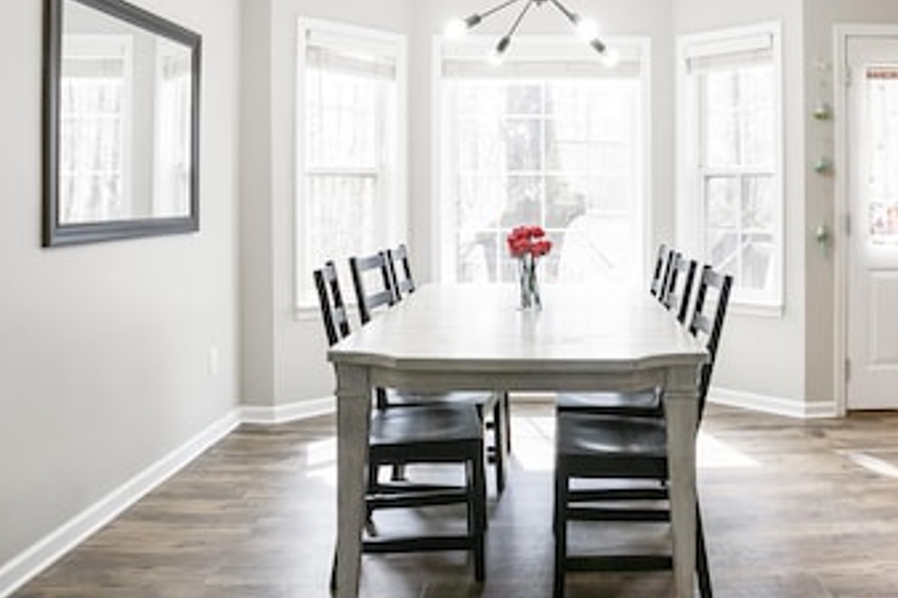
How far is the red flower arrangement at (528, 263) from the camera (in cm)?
318.4
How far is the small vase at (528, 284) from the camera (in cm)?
321.9
